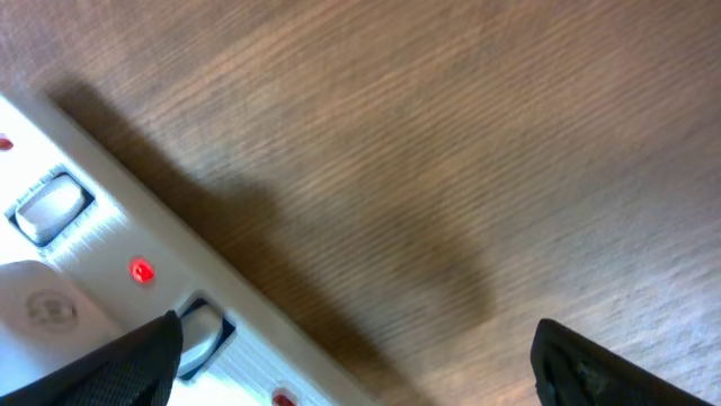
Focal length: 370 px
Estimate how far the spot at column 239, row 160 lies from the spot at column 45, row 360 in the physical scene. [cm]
Approximately 6.8 cm
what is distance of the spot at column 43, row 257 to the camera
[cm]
Approximately 10.0 cm
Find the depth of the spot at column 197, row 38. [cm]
Approximately 11.5 cm
